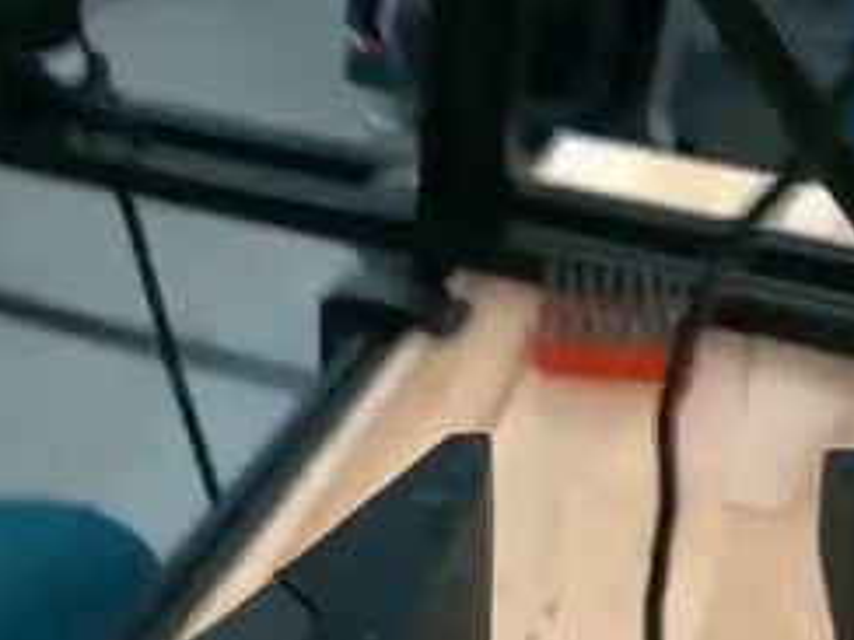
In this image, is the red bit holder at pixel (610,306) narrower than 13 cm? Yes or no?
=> yes
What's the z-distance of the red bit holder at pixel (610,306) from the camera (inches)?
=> 18.7 in.
